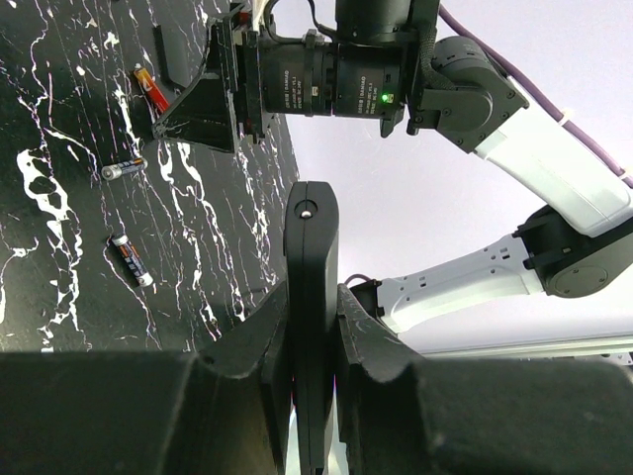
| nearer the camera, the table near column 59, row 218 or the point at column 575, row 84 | table near column 59, row 218 |
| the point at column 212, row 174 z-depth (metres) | 0.428 |
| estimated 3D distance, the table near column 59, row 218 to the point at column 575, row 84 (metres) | 0.815 |
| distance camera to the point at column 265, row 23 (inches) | 11.5 |
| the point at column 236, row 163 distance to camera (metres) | 0.497 |
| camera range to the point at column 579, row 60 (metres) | 0.676 |
